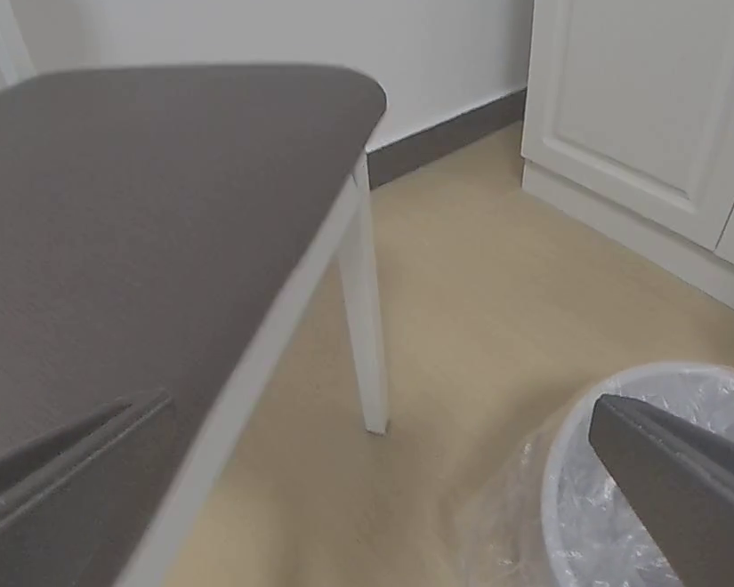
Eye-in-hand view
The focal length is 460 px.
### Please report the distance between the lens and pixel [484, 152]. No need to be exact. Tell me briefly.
The range from the camera to pixel [484, 152] is 1024 mm.

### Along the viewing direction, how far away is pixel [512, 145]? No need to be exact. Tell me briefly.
The z-distance from the camera to pixel [512, 145] is 1041 mm.

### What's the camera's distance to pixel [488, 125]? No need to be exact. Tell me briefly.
The distance from the camera to pixel [488, 125] is 1056 mm.

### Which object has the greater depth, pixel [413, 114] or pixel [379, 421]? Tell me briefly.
Of pixel [413, 114] and pixel [379, 421], the camera is farther from pixel [413, 114].

